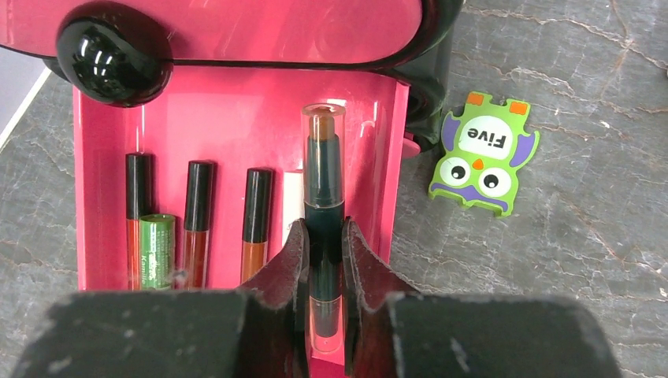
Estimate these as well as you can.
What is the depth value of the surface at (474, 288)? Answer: 20.8 cm
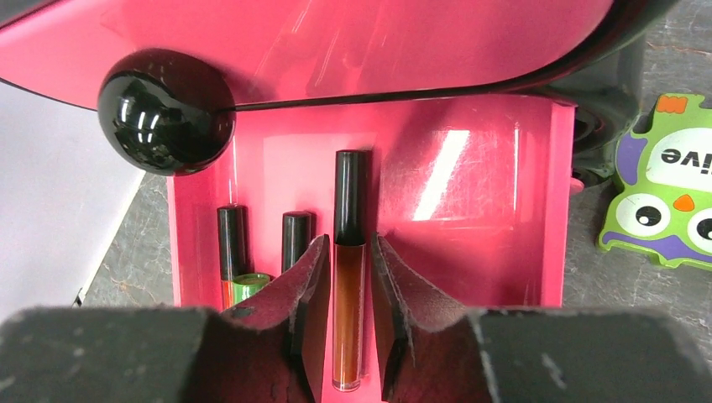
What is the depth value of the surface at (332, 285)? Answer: 15.1 cm
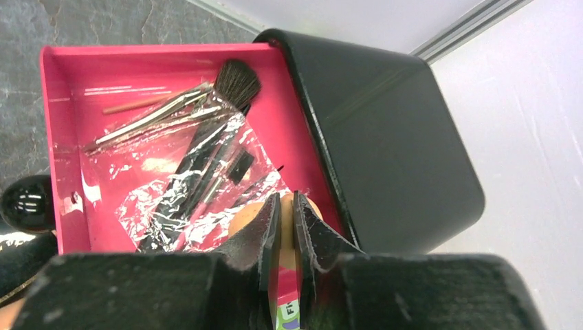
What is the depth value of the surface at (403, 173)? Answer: 22.1 cm
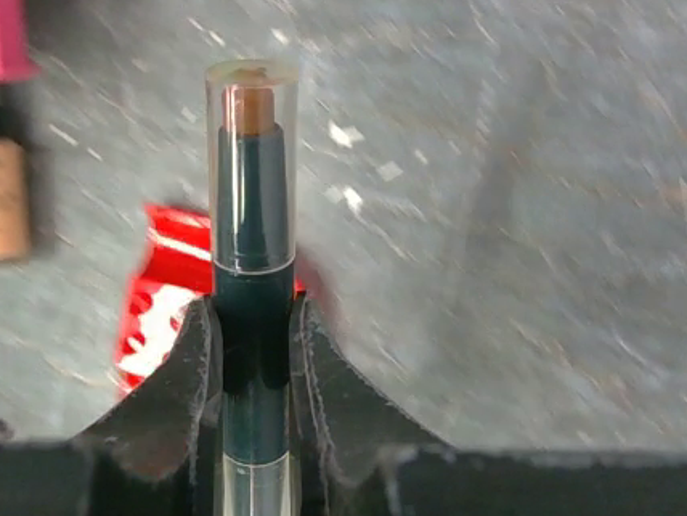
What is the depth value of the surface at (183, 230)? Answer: 26.8 cm
